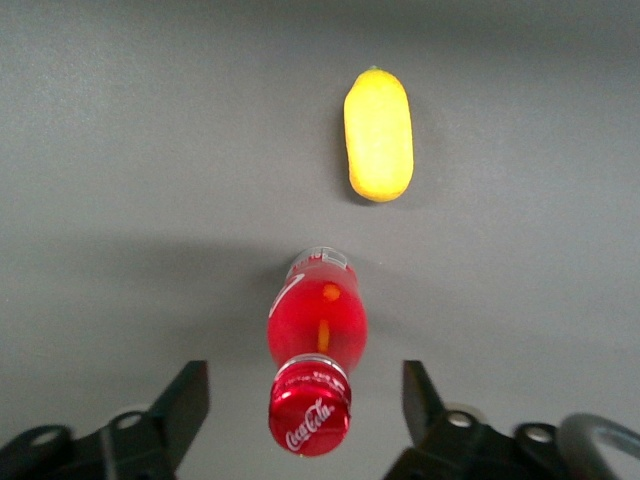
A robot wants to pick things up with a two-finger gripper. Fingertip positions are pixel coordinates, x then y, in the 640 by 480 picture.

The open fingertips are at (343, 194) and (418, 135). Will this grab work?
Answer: Yes

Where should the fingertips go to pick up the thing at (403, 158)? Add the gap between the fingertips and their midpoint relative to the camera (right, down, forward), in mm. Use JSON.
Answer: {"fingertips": [[327, 142], [419, 135]], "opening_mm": 64, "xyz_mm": [34, -71, 268]}

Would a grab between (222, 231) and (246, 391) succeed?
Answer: No

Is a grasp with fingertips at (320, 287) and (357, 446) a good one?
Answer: Yes

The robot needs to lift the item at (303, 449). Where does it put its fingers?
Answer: [[247, 372], [374, 377]]

